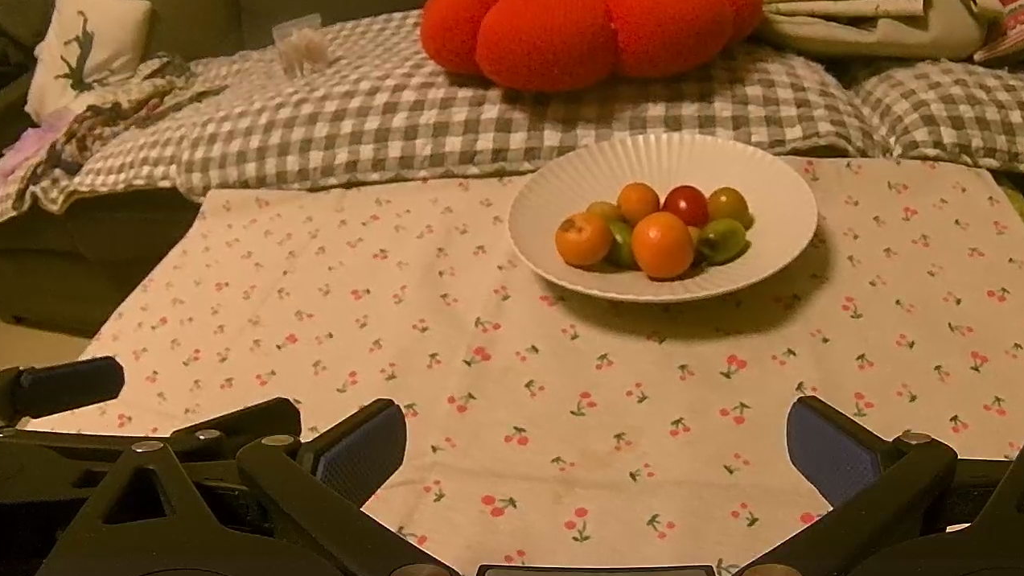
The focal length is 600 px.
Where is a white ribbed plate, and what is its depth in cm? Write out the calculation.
Position in the image: (783, 195)
Edge pixels: (508, 230), (816, 207)
Size in pixels = sqrt((816 - 508)^2 + (230 - 207)^2) = 309 px
Actual size ≈ 21.0 cm
Distance from the camera = focal length * actual size / size in pixels = 600 * 21.0 / 309 = 40.8 cm
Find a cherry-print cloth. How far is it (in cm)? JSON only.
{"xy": [678, 394], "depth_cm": 32.0}
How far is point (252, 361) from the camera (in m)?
0.373
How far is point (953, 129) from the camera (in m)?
0.477
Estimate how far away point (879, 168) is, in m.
0.462
